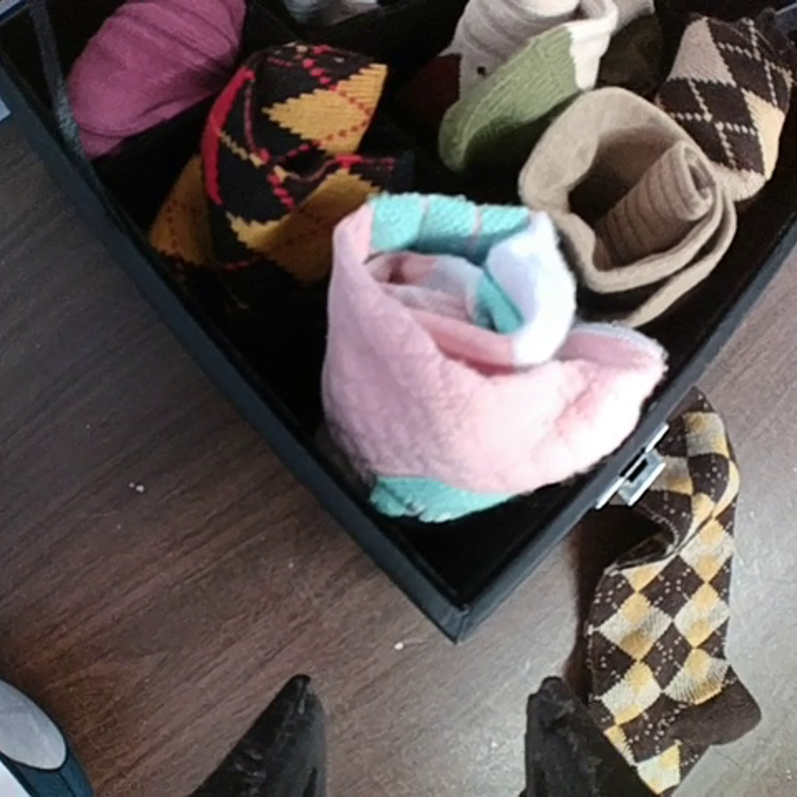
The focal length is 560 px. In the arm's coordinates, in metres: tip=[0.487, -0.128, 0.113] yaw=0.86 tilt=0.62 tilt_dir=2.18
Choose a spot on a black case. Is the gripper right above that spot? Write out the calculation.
Black case: at (459, 568)
Going straight down, the gripper lands at: (375, 611)
Error right in the image ≈ 0.014 m
Error up in the image ≈ 0.022 m
Image right, in the arm's axes = (cos(yaw), sin(yaw)) = (cos(0.86), sin(0.86)) = (0.652, 0.758)
Image up, in the arm's axes = (-sin(yaw), cos(yaw)) = (-0.758, 0.652)
Move = error right × image right + error up × image up = 0.014 × (0.652, 0.758) + 0.022 × (-0.758, 0.652) = (-0.008, 0.025) m
New position = tip + move = (0.487, -0.128) + (-0.008, 0.025) = (0.479, -0.103) m
Distance to move = √((-0.008)² + 0.025²) = 0.026 m
Lined up (within 0.02 m)? 0.026 ≥ 0.02, so no
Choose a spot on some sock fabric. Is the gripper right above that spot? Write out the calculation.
Sock fabric: at (728, 90)
Going straight down, the gripper lands at: (375, 611)
Error right in the image ≈ 0.126 m
Error up in the image ≈ 0.191 m
Image right, in the arm's axes = (cos(yaw), sin(yaw)) = (cos(0.86), sin(0.86)) = (0.652, 0.758)
Image up, in the arm's axes = (-sin(yaw), cos(yaw)) = (-0.758, 0.652)
Move = error right × image right + error up × image up = 0.126 × (0.652, 0.758) + 0.191 × (-0.758, 0.652) = (-0.063, 0.220) m
New position = tip + move = (0.487, -0.128) + (-0.063, 0.220) = (0.424, 0.092) m
Distance to move = √((-0.063)² + 0.220²) = 0.229 m
Lined up (within 0.02 m)? 0.229 ≥ 0.02, so no
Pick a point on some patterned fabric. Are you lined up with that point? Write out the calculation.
Patterned fabric: at (668, 696)
Going straight down, the gripper lands at: (375, 611)
Error right in the image ≈ 0.123 m
Error up in the image ≈ -0.046 m
Image right, in the arm's axes = (cos(yaw), sin(yaw)) = (cos(0.86), sin(0.86)) = (0.652, 0.758)
Image up, in the arm's axes = (-sin(yaw), cos(yaw)) = (-0.758, 0.652)
Move = error right × image right + error up × image up = 0.123 × (0.652, 0.758) + (-0.046) × (-0.758, 0.652) = (0.115, 0.063) m
New position = tip + move = (0.487, -0.128) + (0.115, 0.063) = (0.602, -0.065) m
Distance to move = √(0.115² + 0.063²) = 0.131 m
Lined up (within 0.02 m)? 0.131 ≥ 0.02, so no
